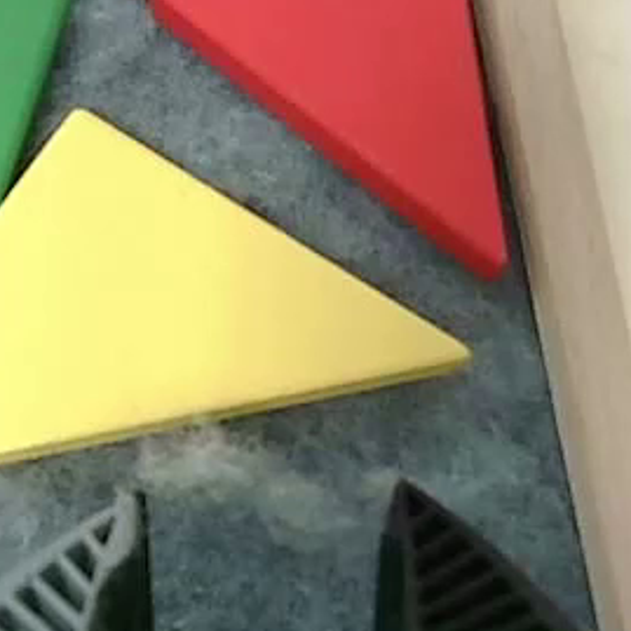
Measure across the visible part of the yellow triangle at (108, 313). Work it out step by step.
Actual size ≈ 4.7 cm
Endpoints: (69, 117), (133, 434)
Apparent size = sqrt((133 - 69)^2 + (434 - 117)^2) = 323 px
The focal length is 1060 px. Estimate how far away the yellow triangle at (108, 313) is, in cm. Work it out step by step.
Distance from the camera = focal length * actual size / apparent size = 1060 * 4.7 / 323 = 15.4 cm
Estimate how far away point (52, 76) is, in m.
0.164
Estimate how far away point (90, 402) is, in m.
0.145
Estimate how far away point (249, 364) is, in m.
0.148
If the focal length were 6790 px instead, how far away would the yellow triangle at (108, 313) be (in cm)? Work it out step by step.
Distance from the camera = focal length * actual size / apparent size = 6790 * 4.7 / 323 = 98.8 cm
